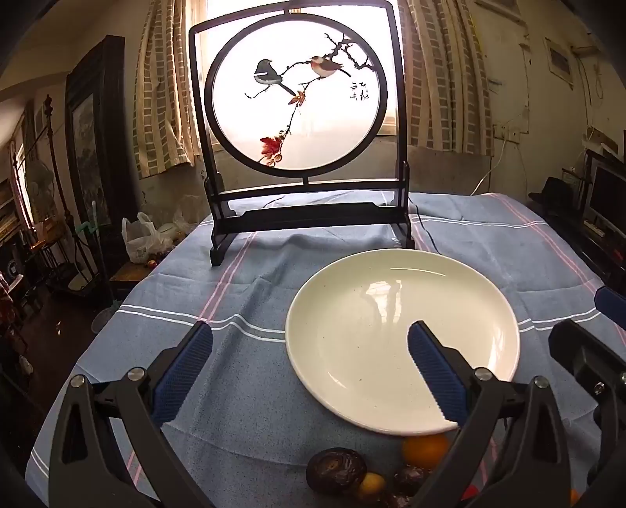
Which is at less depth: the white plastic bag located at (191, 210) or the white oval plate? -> the white oval plate
